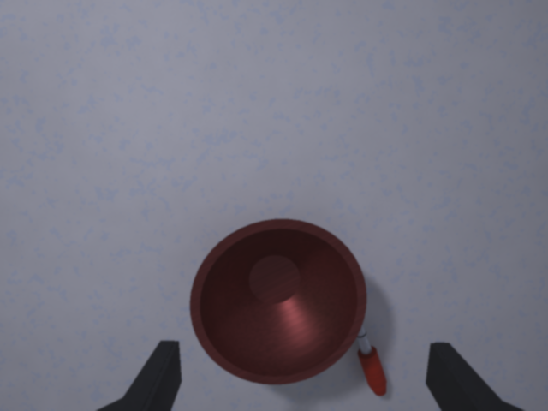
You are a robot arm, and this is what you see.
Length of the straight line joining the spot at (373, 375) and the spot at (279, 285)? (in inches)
3.0
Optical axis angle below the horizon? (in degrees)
79
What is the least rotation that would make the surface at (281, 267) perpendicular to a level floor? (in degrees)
90
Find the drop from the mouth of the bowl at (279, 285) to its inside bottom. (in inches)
1.2
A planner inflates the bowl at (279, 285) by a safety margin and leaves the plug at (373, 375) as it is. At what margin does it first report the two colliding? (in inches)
0.6
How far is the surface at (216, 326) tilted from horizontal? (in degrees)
61
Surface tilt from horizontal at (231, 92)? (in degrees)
0
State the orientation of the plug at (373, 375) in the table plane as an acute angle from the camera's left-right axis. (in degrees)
70
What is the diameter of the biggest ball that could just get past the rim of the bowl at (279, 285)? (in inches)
2.9
